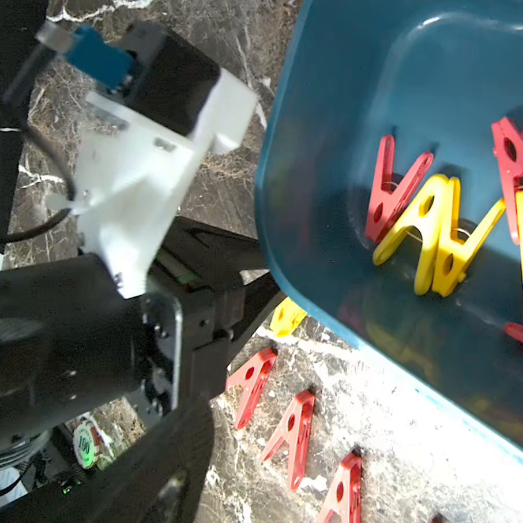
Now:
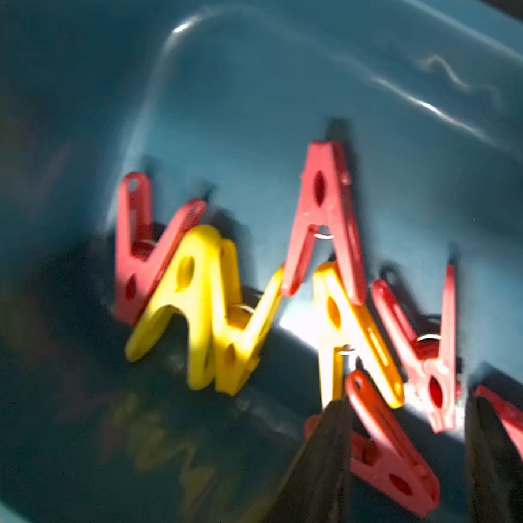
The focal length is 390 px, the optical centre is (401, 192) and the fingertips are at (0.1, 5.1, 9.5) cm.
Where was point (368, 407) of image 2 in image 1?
out of view
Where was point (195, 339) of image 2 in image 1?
[426, 250]
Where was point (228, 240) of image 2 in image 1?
[456, 179]
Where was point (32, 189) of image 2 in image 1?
[308, 158]
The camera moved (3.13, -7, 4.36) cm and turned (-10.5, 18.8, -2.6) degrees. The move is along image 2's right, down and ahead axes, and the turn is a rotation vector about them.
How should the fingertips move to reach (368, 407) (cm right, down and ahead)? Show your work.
Same point in image 1: out of view, so can't triangulate
Depth ≈ 14.8 cm
Right of the camera ≈ -1.2 cm
Down from the camera ≈ 7.6 cm
Offset = (right, down, depth) - fingertips = (-1.2, 7.6, 14.8) - (0.1, 5.1, 9.5) = (-1.3, 2.5, 5.3) cm
If I closed now, would that point be between the fingertips? no
